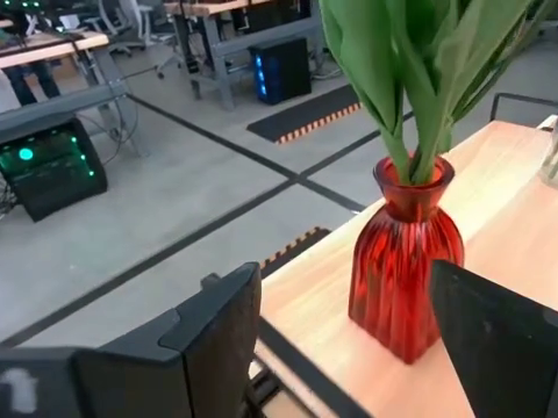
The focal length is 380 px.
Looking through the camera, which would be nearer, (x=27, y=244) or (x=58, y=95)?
(x=27, y=244)

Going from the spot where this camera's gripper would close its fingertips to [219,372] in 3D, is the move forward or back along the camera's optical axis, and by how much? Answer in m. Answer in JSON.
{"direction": "back", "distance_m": 0.034}

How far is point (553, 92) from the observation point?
275.1 cm

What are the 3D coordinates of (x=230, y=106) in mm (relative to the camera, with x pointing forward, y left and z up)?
(3444, 424, 924)

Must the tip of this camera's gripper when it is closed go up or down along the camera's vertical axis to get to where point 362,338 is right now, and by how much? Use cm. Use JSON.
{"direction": "down", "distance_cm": 6.2}

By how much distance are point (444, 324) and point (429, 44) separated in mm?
99

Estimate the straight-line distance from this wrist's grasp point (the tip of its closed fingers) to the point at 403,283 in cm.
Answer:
9.8

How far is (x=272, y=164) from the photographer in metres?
2.502

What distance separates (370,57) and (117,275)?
1.934 m

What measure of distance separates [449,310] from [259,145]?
2711mm

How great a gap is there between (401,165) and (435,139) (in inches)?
0.76

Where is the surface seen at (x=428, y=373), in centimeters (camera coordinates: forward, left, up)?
(20.6, -8.5, -9.4)

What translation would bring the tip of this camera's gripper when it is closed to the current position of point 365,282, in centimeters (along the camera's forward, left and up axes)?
(10.3, -2.9, -2.2)

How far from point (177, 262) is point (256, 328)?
6.075 ft

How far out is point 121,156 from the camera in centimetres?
295.5

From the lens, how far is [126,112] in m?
2.936

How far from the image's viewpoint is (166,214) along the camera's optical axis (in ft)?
7.315

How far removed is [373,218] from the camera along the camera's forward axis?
202 mm

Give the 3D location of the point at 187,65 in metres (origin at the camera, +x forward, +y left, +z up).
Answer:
(3.623, 0.846, 1.347)

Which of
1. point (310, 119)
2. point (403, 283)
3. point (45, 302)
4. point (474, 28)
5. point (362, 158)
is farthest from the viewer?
point (310, 119)

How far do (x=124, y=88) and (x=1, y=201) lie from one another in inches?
41.37

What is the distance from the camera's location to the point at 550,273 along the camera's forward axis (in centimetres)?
24.5

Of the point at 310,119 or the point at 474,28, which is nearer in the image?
the point at 474,28

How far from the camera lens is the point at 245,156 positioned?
8.724 feet

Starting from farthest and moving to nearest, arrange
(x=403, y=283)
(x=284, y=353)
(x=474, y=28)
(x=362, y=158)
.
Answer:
(x=362, y=158), (x=284, y=353), (x=403, y=283), (x=474, y=28)

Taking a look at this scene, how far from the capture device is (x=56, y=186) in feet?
7.810

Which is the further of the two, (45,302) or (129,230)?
(129,230)
